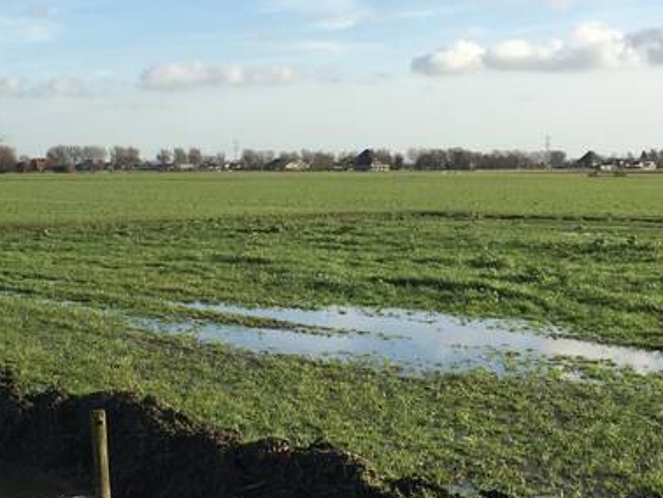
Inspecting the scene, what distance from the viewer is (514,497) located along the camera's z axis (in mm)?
10783

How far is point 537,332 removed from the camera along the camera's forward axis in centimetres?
2151

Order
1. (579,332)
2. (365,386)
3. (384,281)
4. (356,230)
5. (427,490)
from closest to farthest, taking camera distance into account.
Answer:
(427,490) < (365,386) < (579,332) < (384,281) < (356,230)

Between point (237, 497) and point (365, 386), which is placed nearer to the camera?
point (237, 497)

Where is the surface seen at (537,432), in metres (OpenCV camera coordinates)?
(2.46, 2.21, 13.34)

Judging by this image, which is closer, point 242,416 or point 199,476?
point 199,476

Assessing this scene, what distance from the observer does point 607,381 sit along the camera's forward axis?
16.5m

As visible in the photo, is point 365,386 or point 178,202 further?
point 178,202

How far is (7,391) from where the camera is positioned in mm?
13401

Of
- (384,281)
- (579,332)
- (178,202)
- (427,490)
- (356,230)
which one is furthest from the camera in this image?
(178,202)

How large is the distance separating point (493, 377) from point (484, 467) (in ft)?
16.2

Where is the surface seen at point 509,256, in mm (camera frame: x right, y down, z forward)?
(5578, 241, 34777)

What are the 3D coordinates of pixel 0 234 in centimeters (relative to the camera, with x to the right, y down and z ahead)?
(-1422, -61, 4479)

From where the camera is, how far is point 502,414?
14.2 metres

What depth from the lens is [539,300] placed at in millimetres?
25432

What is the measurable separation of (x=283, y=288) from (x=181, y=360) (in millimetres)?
10446

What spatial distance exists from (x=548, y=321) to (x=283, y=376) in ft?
27.0

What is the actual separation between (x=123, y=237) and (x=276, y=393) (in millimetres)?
29804

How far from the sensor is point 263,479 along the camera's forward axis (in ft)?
35.0

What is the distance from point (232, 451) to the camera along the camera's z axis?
36.4 feet

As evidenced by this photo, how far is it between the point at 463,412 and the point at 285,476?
424 centimetres

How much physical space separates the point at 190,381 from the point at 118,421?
11.5 feet

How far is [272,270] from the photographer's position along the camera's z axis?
3150 cm
